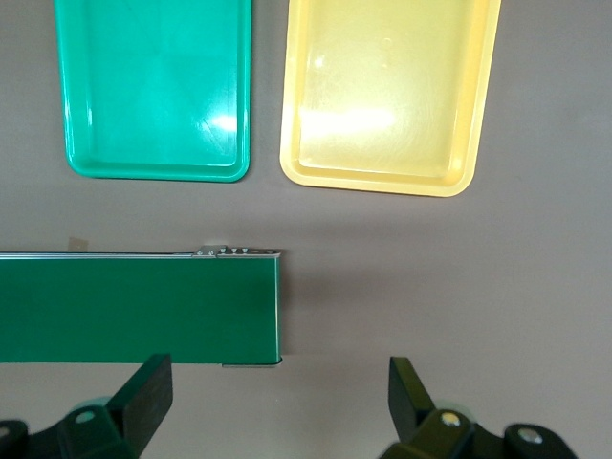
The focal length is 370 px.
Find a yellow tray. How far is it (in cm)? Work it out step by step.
Pixel: (386, 96)
Endpoints: (284, 86), (485, 99)
Span in pixels = √((485 − 284)² + (99 − 86)²) = 201 px
Real span ≈ 26.8 cm
Distance from the camera = focal length × real span ÷ span in pixels = 370 × 26.8 ÷ 201 = 49.3 cm
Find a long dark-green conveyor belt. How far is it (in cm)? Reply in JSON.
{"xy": [134, 306], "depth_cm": 49.2}
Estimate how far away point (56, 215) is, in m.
0.543
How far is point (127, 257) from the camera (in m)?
0.483
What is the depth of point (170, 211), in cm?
54.1
